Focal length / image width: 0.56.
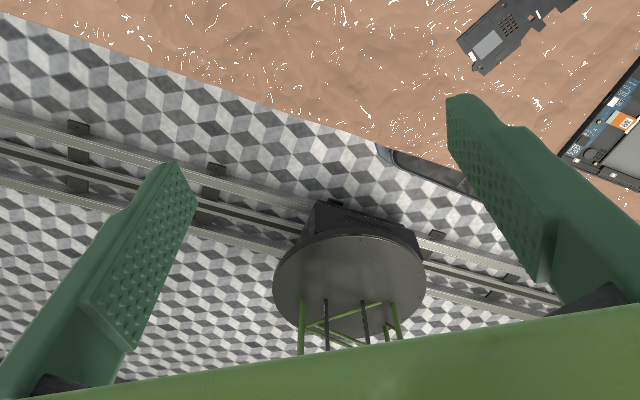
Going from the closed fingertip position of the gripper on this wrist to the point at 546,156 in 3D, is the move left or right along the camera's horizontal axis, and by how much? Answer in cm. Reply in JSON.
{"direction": "right", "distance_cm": 5.9}

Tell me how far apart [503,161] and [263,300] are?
5.164 ft

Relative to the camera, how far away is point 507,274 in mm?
1498

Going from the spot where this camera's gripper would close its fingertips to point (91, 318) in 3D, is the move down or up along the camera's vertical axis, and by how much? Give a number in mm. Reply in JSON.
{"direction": "down", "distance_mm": 47}

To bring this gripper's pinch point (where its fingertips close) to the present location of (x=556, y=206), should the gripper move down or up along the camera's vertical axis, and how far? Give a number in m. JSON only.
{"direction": "down", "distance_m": 0.019}

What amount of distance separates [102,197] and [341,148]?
818mm

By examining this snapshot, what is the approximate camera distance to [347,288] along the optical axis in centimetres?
115.6

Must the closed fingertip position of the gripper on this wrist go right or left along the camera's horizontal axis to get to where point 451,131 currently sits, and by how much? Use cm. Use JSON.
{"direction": "right", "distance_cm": 5.0}

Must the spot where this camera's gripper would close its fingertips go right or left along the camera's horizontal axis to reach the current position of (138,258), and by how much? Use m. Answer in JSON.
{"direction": "left", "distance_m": 0.051}

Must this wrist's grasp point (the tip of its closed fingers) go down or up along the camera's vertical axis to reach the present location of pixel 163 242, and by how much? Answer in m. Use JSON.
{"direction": "down", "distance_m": 0.032}

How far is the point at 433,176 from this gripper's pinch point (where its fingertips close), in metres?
0.52

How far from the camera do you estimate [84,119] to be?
109.0cm

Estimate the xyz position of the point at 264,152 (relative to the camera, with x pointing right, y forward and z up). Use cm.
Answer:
(-17.6, 116.4, 15.1)

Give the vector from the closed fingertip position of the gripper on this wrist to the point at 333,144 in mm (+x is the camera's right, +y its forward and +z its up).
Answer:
(46, 1007, 157)

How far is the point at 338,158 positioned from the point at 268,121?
0.25 meters

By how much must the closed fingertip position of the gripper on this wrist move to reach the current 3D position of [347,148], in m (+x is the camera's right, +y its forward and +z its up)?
(0.090, 1.016, 0.145)

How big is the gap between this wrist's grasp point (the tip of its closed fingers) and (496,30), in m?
0.20

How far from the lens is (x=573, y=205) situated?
75 millimetres

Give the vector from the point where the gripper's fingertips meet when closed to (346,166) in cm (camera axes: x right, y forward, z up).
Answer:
(9.0, 105.4, 9.2)

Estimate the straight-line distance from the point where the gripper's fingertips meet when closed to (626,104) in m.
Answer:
0.29
